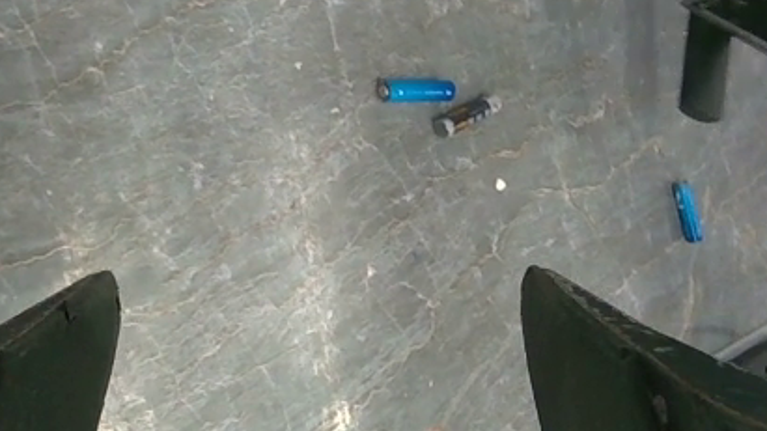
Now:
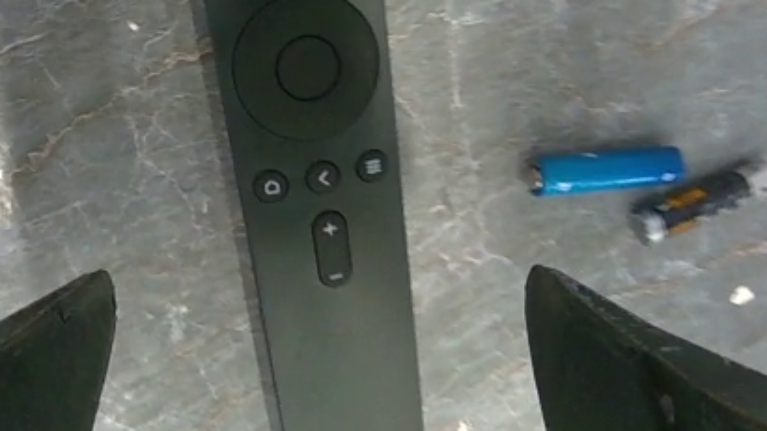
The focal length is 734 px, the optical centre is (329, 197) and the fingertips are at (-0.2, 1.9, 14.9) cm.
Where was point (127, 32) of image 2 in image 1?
out of view
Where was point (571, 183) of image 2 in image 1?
[403, 91]
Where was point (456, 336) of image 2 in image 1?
[356, 199]
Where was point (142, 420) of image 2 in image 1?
[177, 251]
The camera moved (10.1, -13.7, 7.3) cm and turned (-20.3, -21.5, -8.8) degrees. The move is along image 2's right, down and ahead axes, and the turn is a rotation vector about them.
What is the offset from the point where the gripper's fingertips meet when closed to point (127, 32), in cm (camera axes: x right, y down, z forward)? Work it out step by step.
Same point in image 1: out of view, so can't triangulate
Estimated depth ≈ 15.8 cm
Right of the camera = (x − centre x) × depth ÷ focal length = (127 − 329) × 15.8 ÷ 734 = -4.3 cm
Down from the camera = (y − centre y) × depth ÷ focal length = (32 − 197) × 15.8 ÷ 734 = -3.6 cm
Offset = (right, down, depth) − fingertips = (-4.3, -3.6, 15.8) − (-0.2, 1.9, 14.9) = (-4.1, -5.5, 0.9) cm
Between the fingers? no
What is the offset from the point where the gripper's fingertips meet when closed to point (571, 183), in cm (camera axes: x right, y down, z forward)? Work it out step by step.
Same point in image 1: (403, 91)
Lens distortion: small
With the camera's turn undone = (403, 91) rotated by (20.3, 21.5, 8.8) degrees = (786, -198)
Parallax in y = -198 − 183 = -381 px
Pixels from centre = -198 − 197 = -395 px
Depth = (focal length × move down − pixels from centre × move ahead) ÷ parallax = (734 × (-13.7) − (-395) × 7.3) ÷ (-381) = (-10055.8 − (-2883.5)) ÷ (-381) = -7172.3 ÷ (-381) = 18.8 cm
Right of the camera = (x − centre x) × depth ÷ focal length = (571 − 329) × 18.8 ÷ 734 = 6.2 cm
Down from the camera = (y − centre y) × depth ÷ focal length = (183 − 197) × 18.8 ÷ 734 = -0.4 cm
Offset = (right, down, depth) − fingertips = (6.2, -0.4, 18.8) − (-0.2, 1.9, 14.9) = (6.4, -2.3, 3.9) cm
Between the fingers? no
